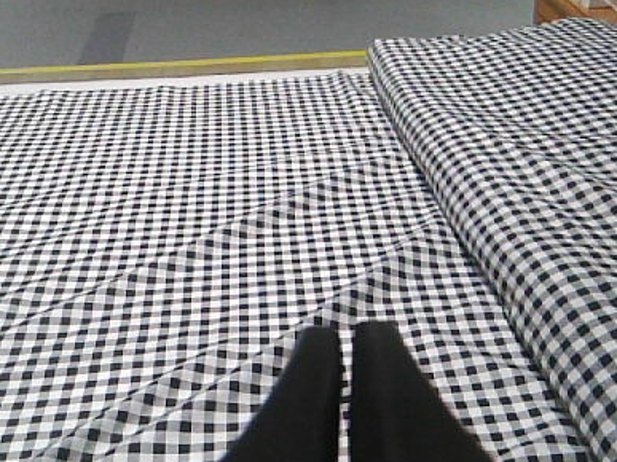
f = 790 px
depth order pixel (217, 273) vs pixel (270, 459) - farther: pixel (217, 273)
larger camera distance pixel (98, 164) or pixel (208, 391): pixel (98, 164)
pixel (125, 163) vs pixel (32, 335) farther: pixel (125, 163)
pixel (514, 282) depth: 0.805 meters
